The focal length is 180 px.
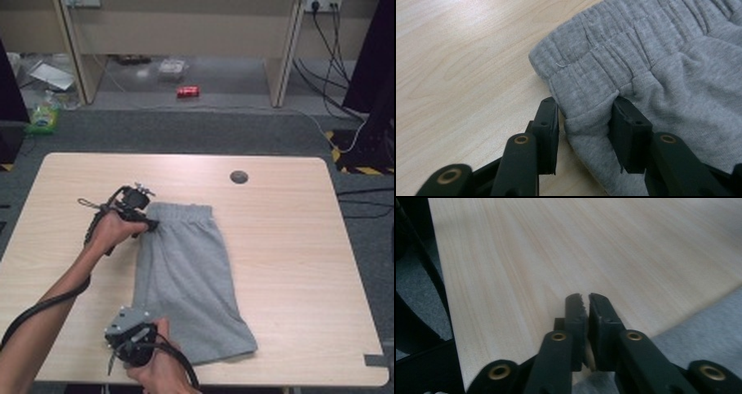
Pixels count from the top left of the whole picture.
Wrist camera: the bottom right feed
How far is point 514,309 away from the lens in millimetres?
123

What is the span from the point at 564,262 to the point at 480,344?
0.272 ft

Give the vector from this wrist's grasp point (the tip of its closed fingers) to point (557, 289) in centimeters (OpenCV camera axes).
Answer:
(-1.7, -1.1, 1.7)

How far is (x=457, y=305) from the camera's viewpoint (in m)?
0.125

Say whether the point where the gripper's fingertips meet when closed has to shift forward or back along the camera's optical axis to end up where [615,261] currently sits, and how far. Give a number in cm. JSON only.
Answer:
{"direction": "forward", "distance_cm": 2.8}

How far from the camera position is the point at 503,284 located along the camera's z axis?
0.133 meters

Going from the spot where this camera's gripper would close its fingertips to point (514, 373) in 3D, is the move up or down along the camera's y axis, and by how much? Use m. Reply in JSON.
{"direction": "down", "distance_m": 0.018}

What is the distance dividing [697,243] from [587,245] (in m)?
0.092

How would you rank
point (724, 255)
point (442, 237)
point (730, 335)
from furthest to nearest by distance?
1. point (442, 237)
2. point (724, 255)
3. point (730, 335)

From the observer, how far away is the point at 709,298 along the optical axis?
12.2 cm

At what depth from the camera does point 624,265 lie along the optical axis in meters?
0.139

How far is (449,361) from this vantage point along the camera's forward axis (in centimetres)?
25.2

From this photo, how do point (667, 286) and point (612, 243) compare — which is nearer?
point (667, 286)

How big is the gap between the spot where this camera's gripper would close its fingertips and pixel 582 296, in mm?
8

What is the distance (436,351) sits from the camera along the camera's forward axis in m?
0.265

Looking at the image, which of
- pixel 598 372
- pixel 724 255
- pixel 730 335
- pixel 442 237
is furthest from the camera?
pixel 442 237

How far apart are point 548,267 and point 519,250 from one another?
3.2 cm

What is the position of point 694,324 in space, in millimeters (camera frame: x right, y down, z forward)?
(81, 18, 113)

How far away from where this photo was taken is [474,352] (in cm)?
10.8

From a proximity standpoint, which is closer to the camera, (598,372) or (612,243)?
(598,372)

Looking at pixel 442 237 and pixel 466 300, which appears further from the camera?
pixel 442 237

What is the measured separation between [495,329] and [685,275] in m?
0.141

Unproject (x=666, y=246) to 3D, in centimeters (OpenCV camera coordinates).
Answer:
(8.1, -4.1, 14.7)

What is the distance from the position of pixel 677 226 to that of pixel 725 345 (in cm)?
10.5

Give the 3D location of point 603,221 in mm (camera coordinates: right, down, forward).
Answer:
(33, -69, 165)

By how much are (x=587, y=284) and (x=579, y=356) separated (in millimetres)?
66

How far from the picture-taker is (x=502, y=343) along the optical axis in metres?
0.111
